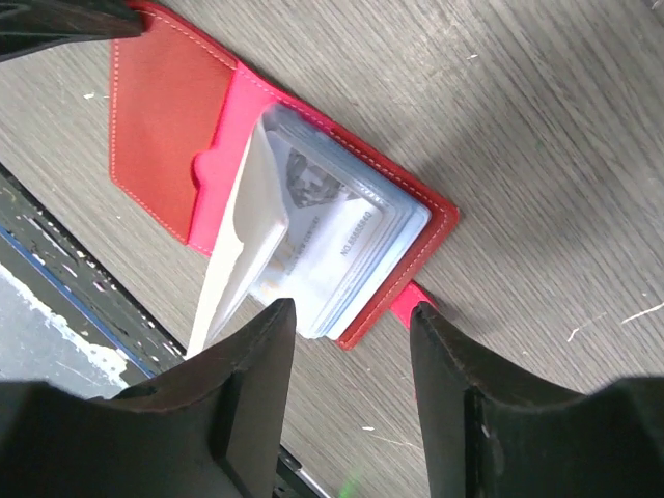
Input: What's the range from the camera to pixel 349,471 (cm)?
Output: 31.0 centimetres
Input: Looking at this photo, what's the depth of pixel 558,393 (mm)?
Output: 70 millimetres
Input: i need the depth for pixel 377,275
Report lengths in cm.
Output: 18.2 centimetres
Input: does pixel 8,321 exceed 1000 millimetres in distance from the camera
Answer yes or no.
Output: No
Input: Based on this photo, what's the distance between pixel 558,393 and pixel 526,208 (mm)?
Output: 93 millimetres
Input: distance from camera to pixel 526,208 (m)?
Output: 0.150 metres
